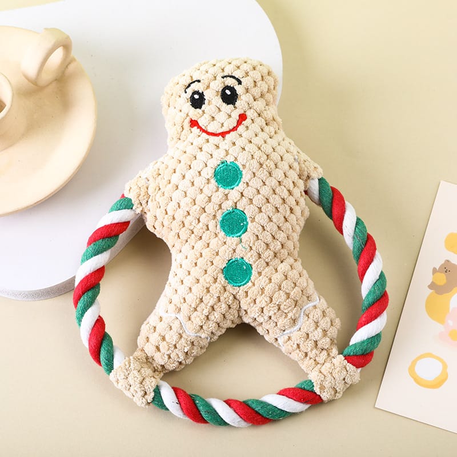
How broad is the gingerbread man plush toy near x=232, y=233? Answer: 12.2 centimeters
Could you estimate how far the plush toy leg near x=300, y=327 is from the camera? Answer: 50.6 centimeters
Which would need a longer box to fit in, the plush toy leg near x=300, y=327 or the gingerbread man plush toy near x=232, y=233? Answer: the gingerbread man plush toy
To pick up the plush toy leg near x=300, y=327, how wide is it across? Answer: 4.1 centimeters
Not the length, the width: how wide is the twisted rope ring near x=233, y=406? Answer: 19.1 centimeters
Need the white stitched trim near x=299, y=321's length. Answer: 3.7 centimeters
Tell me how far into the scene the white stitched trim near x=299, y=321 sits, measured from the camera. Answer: 50.6 centimeters
